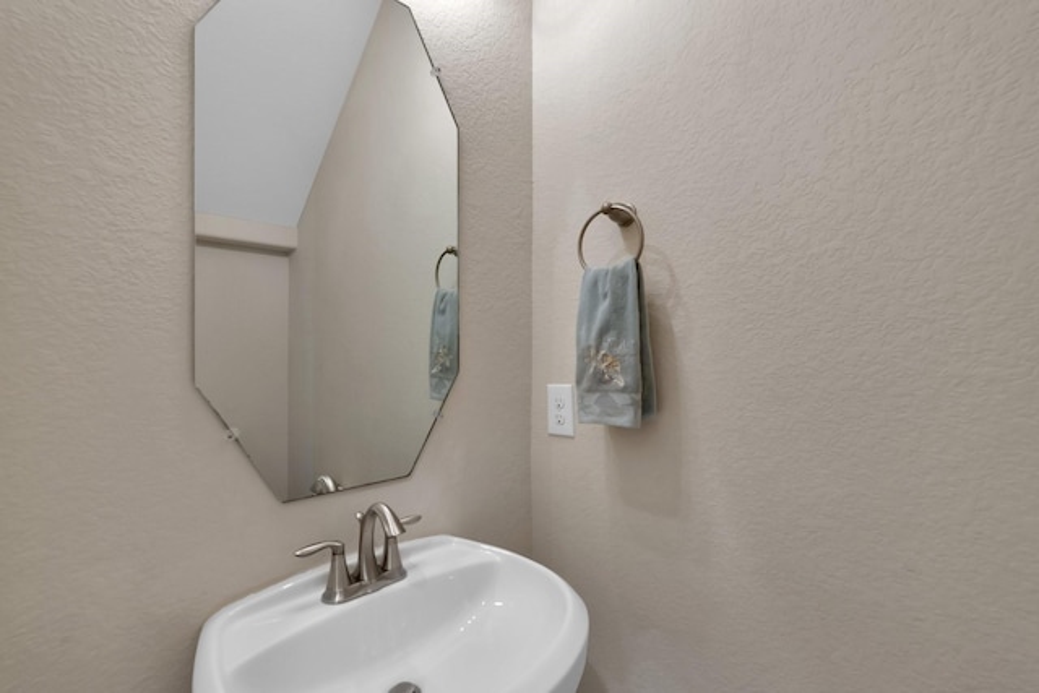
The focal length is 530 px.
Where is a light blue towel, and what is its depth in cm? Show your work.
Location: (614, 348)
Edges: (612, 265), (617, 426)
Apparent span = sqrt((617 - 612)**2 + (426 - 265)**2) = 161 px
True span ~ 30.3 cm
Depth = focal length * true span / apparent span = 530 * 30.3 / 161 = 99.7 cm
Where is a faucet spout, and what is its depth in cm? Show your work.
Location: (388, 547)
Edges: (377, 578), (380, 502)
Apparent span = sqrt((380 - 377)**2 + (578 - 502)**2) = 76 px
True span ~ 13.2 cm
Depth = focal length * true span / apparent span = 530 * 13.2 / 76 = 92.1 cm
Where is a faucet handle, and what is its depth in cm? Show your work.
Location: (333, 570)
Edges: (319, 542), (344, 601)
Apparent span = sqrt((344 - 319)**2 + (601 - 542)**2) = 64 px
True span ~ 10.7 cm
Depth = focal length * true span / apparent span = 530 * 10.7 / 64 = 88.6 cm
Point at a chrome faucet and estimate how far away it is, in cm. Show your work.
Location: (366, 557)
Edges: (322, 601), (408, 515)
Apparent span = sqrt((408 - 322)**2 + (601 - 515)**2) = 122 px
True span ~ 21.1 cm
Depth = focal length * true span / apparent span = 530 * 21.1 / 122 = 91.7 cm
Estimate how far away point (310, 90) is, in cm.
95.5
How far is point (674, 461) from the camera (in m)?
0.980
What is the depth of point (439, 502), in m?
1.096
